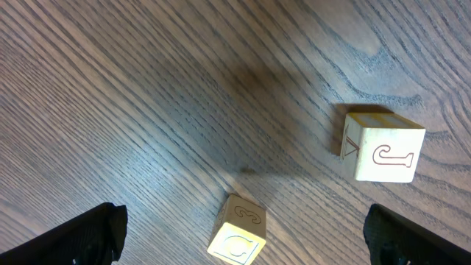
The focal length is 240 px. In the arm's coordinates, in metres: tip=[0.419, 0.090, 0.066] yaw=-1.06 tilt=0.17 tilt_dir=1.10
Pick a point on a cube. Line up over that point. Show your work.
Cube: at (383, 137)
Going straight down, the gripper lands at: (245, 149)
Offset right in the image ~ 0.071 m
Offset up in the image ~ 0.023 m
Image right, in the arm's axes = (cos(yaw), sin(yaw)) = (cos(-1.06), sin(-1.06)) = (0.489, -0.872)
Image up, in the arm's axes = (-sin(yaw), cos(yaw)) = (0.872, 0.489)
Move = offset right * image right + offset up * image up = 0.071 * (0.489, -0.872) + 0.023 * (0.872, 0.489) = (0.055, -0.051) m
Goal = tip + move = (0.419, 0.090) + (0.055, -0.051) = (0.474, 0.039) m
Distance to move = sqrt(0.055**2 + (-0.051)**2) = 0.075 m
Lined up to begin with (within 0.02 m)? 0.075 >= 0.02, so no
